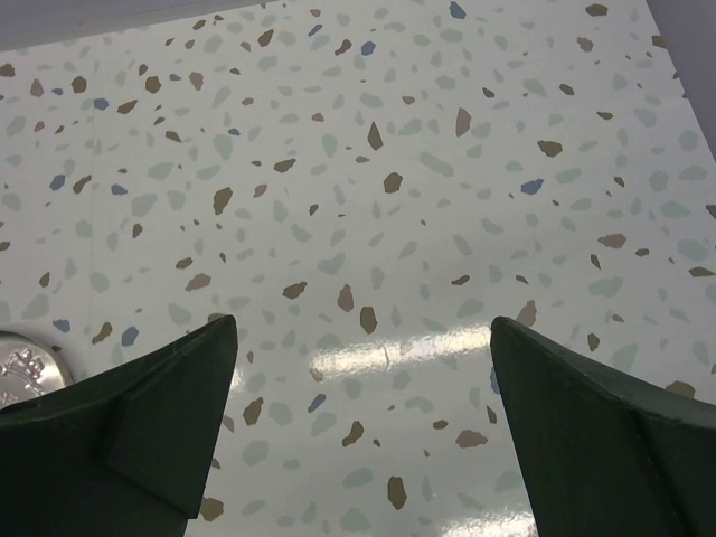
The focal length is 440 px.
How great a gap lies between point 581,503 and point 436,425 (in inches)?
8.86

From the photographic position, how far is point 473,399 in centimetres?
30.8

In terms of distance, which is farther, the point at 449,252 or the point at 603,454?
the point at 449,252

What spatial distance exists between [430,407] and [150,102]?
353mm

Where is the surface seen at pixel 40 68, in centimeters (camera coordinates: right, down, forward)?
(-30.6, -19.4, 40.8)

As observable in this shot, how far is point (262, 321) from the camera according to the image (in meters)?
0.332

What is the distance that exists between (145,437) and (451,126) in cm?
33.8

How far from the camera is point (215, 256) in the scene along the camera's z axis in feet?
1.140

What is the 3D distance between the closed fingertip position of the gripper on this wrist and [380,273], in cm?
18.8

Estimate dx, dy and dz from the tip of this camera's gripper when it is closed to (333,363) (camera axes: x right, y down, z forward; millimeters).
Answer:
(-23, 46, 171)

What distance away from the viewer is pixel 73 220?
14.31 inches

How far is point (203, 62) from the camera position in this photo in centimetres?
39.9

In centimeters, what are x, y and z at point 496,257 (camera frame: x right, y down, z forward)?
(9.8, -1.3, 33.4)

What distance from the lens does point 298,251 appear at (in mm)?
345

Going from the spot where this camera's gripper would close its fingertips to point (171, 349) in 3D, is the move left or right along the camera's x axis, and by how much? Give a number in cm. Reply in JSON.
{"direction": "left", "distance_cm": 4.8}

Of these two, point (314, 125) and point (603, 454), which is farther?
point (314, 125)

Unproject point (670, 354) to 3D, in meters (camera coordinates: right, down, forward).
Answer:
(0.215, 0.056, 0.308)

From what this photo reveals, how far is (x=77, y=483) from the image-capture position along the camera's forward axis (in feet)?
0.223

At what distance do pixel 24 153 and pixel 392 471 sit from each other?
409 mm

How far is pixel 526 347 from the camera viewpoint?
117 mm

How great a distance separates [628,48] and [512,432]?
0.391 metres

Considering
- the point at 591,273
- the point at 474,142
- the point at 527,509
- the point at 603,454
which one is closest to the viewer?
the point at 603,454

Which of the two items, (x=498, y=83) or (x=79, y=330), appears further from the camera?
(x=498, y=83)

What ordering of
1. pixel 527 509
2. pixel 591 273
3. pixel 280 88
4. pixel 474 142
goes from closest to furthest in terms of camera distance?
pixel 527 509, pixel 591 273, pixel 474 142, pixel 280 88

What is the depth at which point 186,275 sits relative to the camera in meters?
0.345

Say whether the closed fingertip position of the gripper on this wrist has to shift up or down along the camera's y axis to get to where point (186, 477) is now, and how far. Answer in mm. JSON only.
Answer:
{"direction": "down", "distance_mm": 32}

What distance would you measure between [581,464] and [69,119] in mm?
469
